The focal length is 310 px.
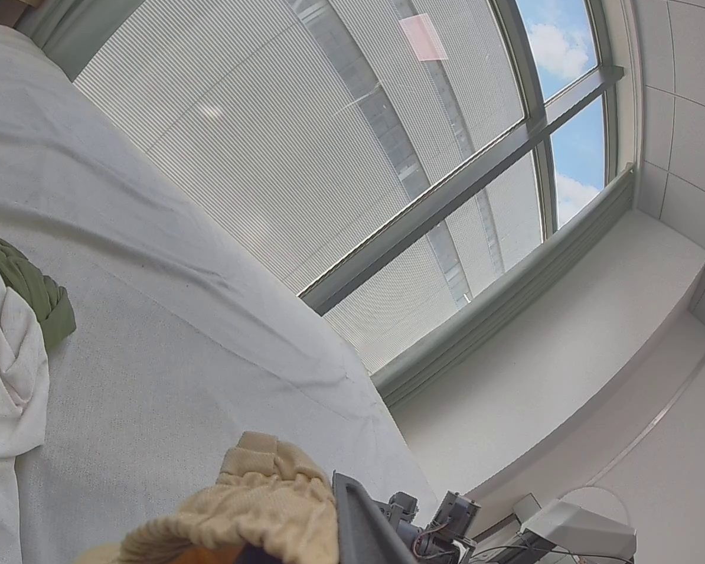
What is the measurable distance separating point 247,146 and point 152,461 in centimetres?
110.6

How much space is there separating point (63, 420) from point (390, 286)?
1.525 m

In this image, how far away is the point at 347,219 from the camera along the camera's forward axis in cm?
141.9

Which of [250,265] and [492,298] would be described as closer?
[250,265]

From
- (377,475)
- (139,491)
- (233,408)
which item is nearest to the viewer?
(139,491)

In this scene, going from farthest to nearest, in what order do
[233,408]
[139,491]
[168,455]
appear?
[233,408] > [168,455] > [139,491]

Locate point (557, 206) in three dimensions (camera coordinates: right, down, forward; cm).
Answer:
(142.8, -54.8, 193.4)

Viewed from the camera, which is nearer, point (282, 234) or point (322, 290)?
point (282, 234)

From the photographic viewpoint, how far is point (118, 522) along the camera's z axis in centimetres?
14.5

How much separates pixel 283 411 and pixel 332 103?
1.118 meters

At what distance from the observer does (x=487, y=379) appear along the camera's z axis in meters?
1.901

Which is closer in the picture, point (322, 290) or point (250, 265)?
point (250, 265)

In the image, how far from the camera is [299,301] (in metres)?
1.248

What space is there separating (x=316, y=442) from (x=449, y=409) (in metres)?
1.635

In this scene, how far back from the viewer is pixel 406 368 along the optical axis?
1825 mm

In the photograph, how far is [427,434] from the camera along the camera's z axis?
1.849 m

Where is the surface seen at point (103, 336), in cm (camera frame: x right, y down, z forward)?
(-26.6, 5.3, 25.9)

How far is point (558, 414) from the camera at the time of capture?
160.9 centimetres

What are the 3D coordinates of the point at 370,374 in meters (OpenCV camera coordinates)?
(0.122, 0.584, 1.889)

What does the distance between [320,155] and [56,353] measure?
1178 millimetres

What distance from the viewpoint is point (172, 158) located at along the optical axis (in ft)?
3.119

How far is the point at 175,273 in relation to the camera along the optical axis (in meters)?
0.488

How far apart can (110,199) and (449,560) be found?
0.798m
